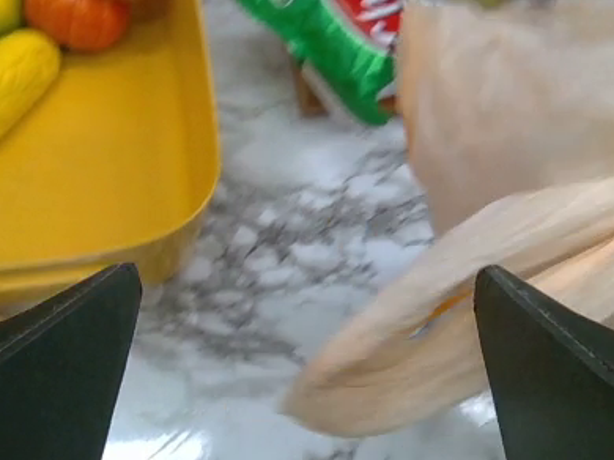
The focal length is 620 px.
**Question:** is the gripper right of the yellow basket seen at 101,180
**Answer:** yep

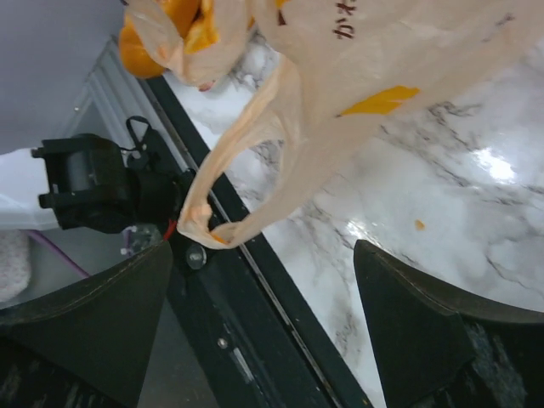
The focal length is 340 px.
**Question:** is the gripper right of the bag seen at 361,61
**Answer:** nope

